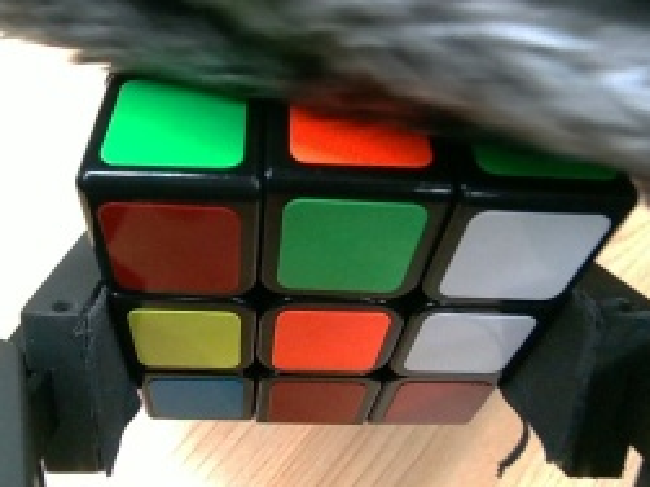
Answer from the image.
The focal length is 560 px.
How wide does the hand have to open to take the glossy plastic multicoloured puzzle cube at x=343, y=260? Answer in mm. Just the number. 66
